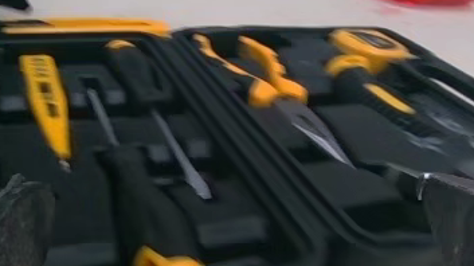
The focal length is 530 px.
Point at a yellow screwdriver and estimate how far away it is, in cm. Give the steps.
Pixel: (46, 94)
Opposite edges: (35, 116), (67, 108)
Span in pixels = sqrt((67 - 35)^2 + (116 - 108)^2) = 33 px
Real span ≈ 1.7 cm
Depth = focal length * real span / span in pixels = 530 * 1.7 / 33 = 27.3 cm
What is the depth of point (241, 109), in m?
0.27
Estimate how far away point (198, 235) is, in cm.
19.2
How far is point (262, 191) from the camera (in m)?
0.21
